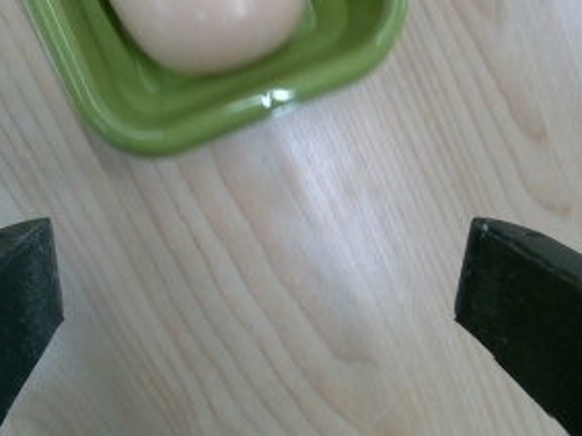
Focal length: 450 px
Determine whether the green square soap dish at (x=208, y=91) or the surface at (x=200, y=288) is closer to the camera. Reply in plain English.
Looking at the green square soap dish at (x=208, y=91) and the surface at (x=200, y=288), what sits nearer the lens is the green square soap dish at (x=208, y=91).

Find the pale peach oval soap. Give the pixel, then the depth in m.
(x=204, y=13), 0.109m

